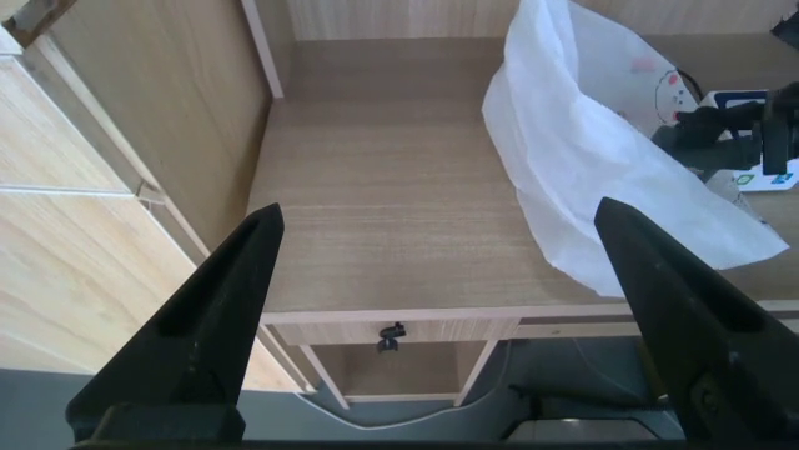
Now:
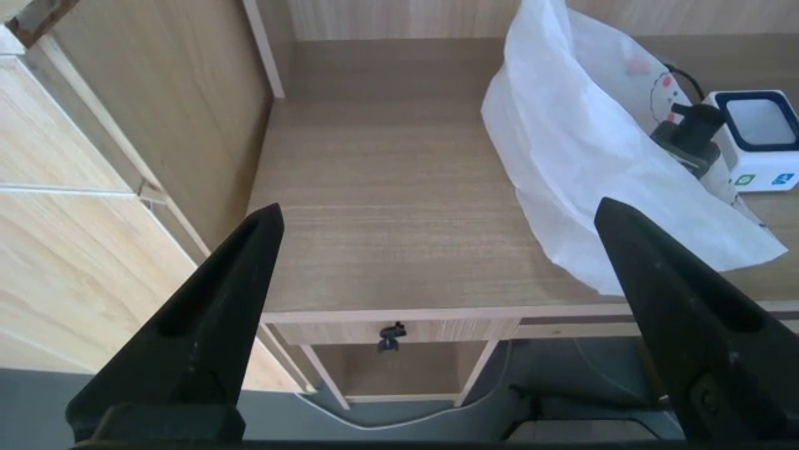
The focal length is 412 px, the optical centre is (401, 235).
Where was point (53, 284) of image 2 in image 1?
[51, 285]
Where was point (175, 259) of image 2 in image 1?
[174, 260]
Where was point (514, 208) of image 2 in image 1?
[514, 208]
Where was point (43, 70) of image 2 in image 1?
[41, 71]
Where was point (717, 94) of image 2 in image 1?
[716, 93]
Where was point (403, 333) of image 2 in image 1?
[403, 333]
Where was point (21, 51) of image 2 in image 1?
[19, 52]
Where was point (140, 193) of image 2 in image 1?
[138, 193]
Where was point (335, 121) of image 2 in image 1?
[334, 121]
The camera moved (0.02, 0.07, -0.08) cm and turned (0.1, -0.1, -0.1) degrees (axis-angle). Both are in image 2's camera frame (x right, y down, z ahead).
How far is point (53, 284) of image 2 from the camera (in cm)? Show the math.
In image 1: (51, 285)
Lens distortion: small
Without the rotation = (51, 285) rotated by (-0.1, 0.1, 0.1) degrees = (52, 285)
Parallax in x = 52 - 53 = -1 px, too small to triangulate
Estimated depth ≈ 51.9 cm
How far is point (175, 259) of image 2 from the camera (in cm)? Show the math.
In image 1: (174, 260)
Lens distortion: small
Without the rotation = (174, 260) rotated by (-0.1, 0.1, 0.1) degrees = (175, 260)
Parallax in y = 260 - 259 = 1 px, too small to triangulate
Estimated depth ≈ 44.5 cm
